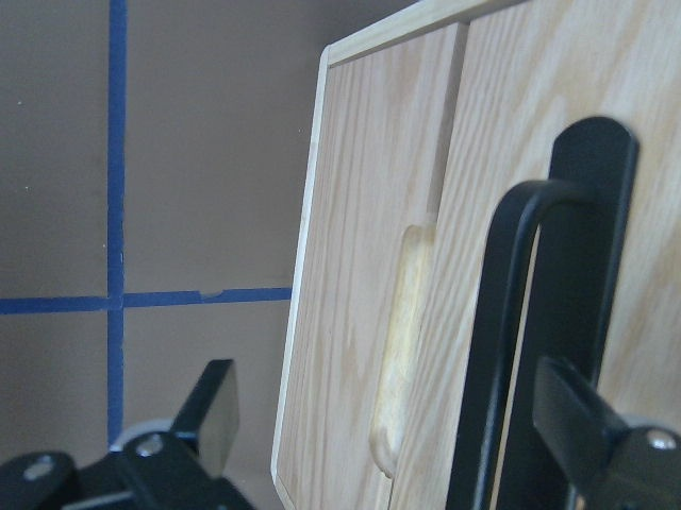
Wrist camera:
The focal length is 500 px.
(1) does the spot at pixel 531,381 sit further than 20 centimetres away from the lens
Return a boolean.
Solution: false
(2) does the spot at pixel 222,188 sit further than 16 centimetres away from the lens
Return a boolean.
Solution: true
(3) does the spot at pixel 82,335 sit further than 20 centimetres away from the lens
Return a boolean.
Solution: true
